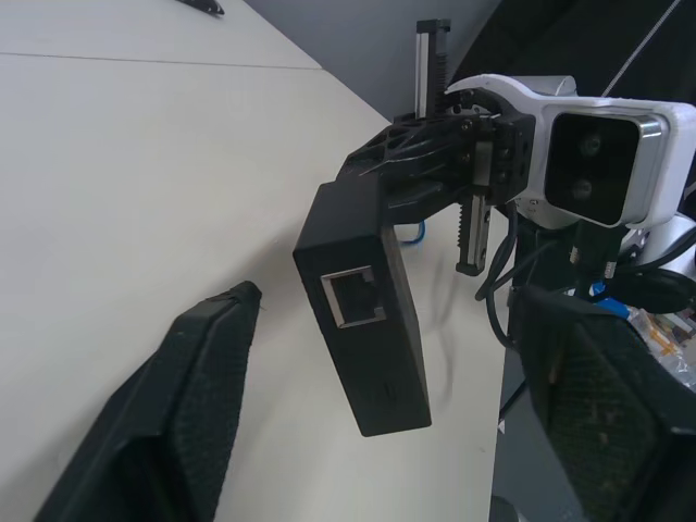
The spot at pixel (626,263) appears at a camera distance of 34cm.
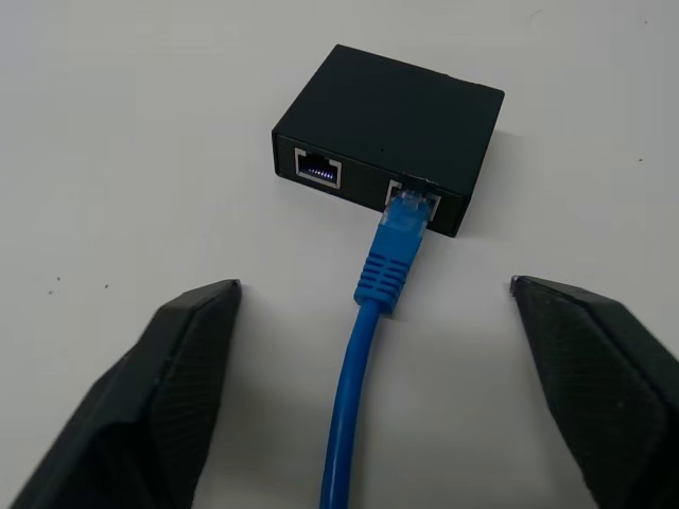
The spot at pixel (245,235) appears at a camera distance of 12cm.
